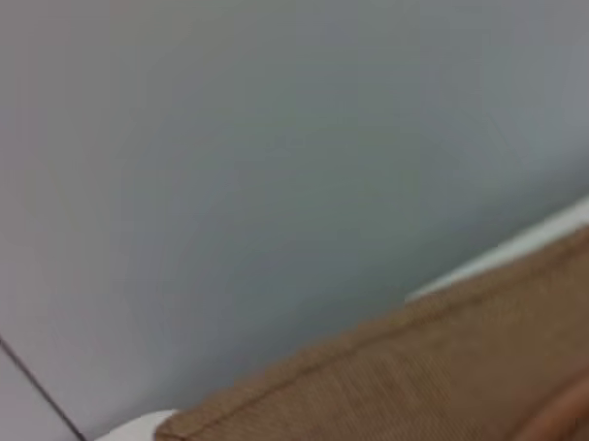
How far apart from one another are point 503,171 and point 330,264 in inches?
5.24

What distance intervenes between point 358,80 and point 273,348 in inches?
6.96

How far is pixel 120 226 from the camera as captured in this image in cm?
30.5

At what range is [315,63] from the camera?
1.036ft

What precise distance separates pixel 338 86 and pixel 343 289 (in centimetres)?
13.4

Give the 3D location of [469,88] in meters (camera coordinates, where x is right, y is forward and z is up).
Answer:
(0.104, 0.356, 0.079)

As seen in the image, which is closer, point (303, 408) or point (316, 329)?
point (303, 408)

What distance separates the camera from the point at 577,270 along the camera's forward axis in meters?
0.325

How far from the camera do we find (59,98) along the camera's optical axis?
278 mm

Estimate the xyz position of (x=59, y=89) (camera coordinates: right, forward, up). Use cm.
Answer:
(-11.0, 27.8, 6.1)

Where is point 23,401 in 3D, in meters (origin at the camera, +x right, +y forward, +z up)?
(-0.149, 0.328, -0.100)

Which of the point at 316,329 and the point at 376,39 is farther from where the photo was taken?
the point at 316,329

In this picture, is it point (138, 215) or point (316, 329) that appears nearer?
point (138, 215)

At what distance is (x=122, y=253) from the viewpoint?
31.2 cm

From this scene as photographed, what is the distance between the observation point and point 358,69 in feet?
1.070

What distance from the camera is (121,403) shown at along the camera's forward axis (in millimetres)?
350

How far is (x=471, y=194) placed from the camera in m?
0.396

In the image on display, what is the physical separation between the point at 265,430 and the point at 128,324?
9.9cm

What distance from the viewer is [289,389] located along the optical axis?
304 millimetres

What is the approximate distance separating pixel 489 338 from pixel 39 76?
252mm

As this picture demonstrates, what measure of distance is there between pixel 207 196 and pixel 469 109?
0.169 m
